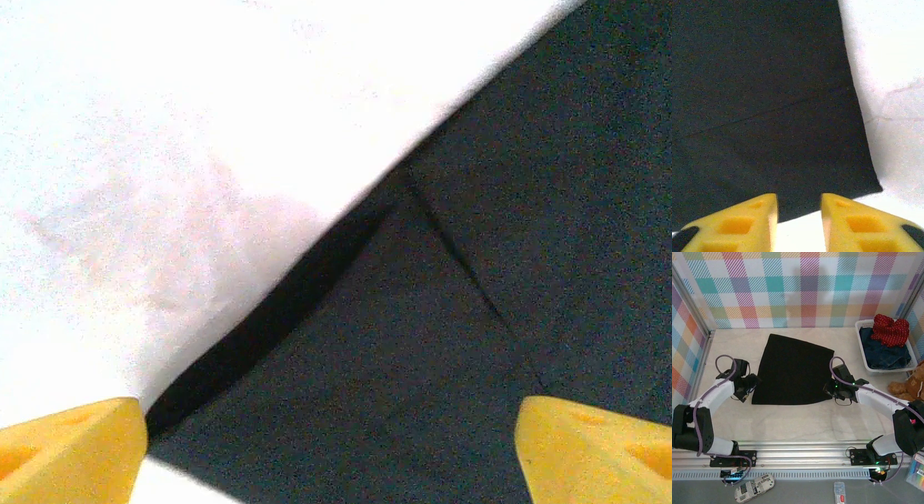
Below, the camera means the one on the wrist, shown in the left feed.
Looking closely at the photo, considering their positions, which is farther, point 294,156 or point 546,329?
point 546,329

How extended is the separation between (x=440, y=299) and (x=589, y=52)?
10.9 cm

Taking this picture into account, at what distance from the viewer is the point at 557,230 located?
0.18 m

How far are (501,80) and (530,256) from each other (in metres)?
0.07

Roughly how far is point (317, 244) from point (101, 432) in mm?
85

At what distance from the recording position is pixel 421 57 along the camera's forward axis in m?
0.14

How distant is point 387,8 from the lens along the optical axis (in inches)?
5.24

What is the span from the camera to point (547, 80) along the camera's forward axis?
0.529 ft

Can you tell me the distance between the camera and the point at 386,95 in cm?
14.0

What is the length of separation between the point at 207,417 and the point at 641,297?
206 mm

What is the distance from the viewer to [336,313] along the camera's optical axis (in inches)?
6.03

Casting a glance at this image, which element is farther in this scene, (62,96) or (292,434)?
(292,434)

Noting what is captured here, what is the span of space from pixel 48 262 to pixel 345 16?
0.11m

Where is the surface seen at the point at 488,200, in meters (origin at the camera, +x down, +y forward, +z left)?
(-0.019, 0.165, -0.057)

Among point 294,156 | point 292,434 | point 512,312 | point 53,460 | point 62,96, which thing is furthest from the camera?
point 512,312

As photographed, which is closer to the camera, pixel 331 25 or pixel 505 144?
pixel 331 25

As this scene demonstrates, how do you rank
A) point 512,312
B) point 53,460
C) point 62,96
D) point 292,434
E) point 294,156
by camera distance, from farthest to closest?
point 512,312 → point 292,434 → point 294,156 → point 62,96 → point 53,460

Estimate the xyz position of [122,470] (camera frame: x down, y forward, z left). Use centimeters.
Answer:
(4.2, 8.3, 4.2)

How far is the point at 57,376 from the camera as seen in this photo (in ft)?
0.41

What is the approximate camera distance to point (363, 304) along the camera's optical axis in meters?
0.16

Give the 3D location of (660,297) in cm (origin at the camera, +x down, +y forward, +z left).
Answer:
(2.3, 21.9, -16.2)

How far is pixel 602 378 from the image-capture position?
0.22m

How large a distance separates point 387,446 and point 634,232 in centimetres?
14.6
